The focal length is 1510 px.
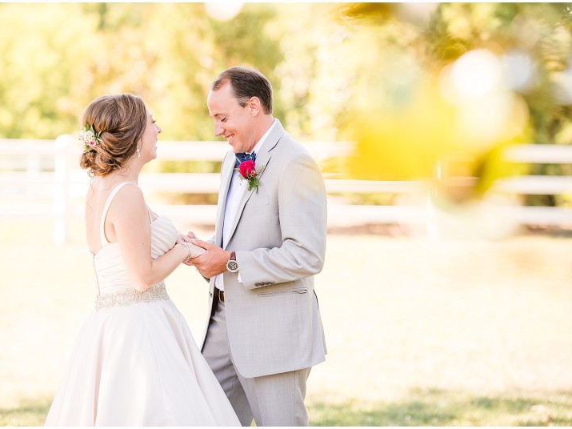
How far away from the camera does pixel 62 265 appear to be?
1967 cm

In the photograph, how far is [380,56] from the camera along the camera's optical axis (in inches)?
74.2

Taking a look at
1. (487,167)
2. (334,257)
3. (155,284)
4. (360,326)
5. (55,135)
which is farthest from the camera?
(55,135)

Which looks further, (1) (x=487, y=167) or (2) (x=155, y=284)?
(2) (x=155, y=284)

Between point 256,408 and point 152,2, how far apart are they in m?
27.3

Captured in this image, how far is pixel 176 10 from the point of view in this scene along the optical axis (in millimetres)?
27865

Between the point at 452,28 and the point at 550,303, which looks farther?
the point at 550,303

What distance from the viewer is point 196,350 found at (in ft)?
18.2

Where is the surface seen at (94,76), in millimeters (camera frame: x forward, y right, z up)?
(34010, -4305, 3107)

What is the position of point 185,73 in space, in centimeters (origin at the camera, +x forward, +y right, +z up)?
(2774, -185, 259)

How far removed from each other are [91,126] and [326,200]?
3.05 ft

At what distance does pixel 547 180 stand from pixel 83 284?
15788mm

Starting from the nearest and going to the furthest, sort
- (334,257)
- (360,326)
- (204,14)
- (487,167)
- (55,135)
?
(487,167) < (360,326) < (334,257) < (204,14) < (55,135)

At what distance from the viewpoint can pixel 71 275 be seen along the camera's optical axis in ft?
61.4

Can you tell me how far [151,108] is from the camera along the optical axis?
31.1 m

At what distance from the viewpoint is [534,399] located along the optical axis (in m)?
10.4

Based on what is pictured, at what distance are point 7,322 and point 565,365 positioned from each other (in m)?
5.52

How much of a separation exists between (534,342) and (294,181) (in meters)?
8.64

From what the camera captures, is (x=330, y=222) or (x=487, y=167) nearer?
(x=487, y=167)

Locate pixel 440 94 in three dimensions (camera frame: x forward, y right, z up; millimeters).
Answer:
(1679, 171, 134)

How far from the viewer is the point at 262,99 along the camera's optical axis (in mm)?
5925

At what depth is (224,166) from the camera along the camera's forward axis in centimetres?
649

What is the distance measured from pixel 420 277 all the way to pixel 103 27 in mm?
19601
